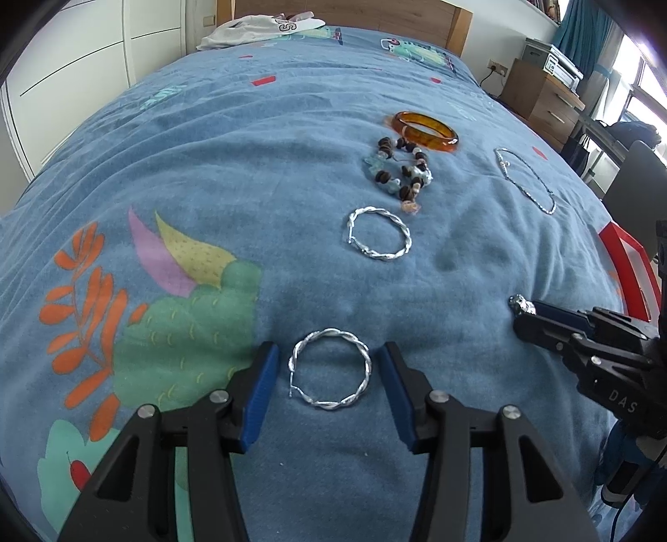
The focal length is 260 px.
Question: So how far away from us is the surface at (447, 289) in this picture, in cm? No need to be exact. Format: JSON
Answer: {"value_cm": 13}

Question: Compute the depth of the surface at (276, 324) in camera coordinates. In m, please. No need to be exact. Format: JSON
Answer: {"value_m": 0.11}

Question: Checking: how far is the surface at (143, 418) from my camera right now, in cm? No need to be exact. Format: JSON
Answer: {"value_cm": 6}

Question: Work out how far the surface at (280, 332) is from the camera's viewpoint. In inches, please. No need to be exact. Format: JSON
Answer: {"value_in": 4}

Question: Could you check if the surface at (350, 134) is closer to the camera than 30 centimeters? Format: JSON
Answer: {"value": true}

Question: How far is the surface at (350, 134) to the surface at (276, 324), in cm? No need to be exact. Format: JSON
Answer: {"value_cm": 18}

